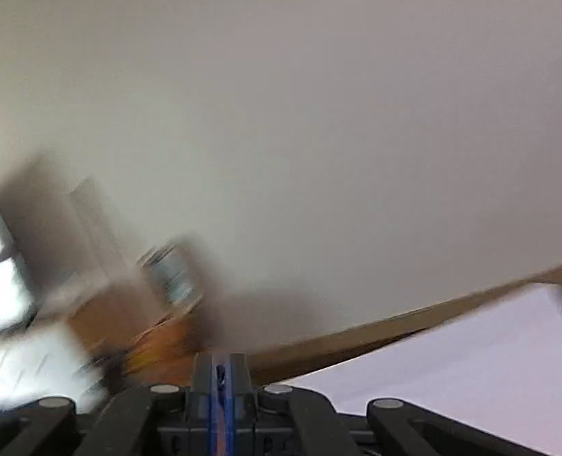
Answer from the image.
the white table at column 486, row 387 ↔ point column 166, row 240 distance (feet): 5.7
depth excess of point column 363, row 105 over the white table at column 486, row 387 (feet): 3.8
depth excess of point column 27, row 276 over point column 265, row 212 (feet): 2.0
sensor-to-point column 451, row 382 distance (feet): 1.3
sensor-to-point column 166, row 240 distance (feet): 6.6
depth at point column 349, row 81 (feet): 5.0
